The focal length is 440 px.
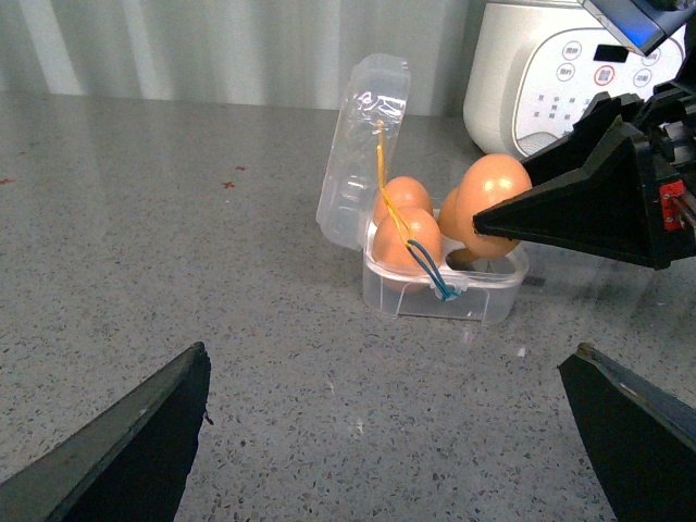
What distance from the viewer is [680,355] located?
0.251 metres

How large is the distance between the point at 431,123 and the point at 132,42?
1.623 feet

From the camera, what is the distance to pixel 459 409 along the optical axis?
21.0cm

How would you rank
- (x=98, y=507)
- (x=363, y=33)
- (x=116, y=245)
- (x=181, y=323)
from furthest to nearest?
(x=363, y=33), (x=116, y=245), (x=181, y=323), (x=98, y=507)

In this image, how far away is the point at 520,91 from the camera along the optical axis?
43.7 centimetres

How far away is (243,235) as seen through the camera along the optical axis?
0.346 m

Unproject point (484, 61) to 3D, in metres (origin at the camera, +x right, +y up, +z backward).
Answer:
(0.158, 0.237, -0.496)

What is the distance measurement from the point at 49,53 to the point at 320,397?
0.793m

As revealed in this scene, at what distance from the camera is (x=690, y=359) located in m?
0.249

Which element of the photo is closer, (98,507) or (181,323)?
(98,507)

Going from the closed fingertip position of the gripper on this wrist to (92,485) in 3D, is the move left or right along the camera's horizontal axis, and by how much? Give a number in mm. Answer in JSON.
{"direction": "left", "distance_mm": 45}

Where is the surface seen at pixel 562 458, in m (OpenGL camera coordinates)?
(0.095, -0.084, -0.190)

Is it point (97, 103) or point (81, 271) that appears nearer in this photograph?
point (81, 271)

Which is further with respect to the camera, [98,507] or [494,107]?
[494,107]

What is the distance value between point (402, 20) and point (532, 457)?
653 millimetres

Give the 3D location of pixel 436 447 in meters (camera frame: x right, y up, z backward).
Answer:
(0.040, -0.080, -0.192)

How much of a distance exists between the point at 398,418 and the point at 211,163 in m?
0.380

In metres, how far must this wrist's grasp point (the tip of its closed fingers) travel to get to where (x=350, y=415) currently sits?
0.114

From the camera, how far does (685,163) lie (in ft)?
0.600

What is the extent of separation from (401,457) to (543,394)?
86mm

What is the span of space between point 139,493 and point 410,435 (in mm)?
145

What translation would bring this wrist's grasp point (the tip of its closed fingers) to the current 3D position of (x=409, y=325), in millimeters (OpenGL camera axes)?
(28, -13, -159)

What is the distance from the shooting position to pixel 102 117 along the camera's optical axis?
62.9 cm

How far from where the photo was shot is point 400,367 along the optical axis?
23.2 cm

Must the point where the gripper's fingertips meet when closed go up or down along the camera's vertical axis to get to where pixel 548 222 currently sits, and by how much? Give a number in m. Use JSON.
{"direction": "up", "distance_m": 0.044}

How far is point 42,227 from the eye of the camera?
13.54 inches

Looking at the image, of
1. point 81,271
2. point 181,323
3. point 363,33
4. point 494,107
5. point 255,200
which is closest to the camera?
point 181,323
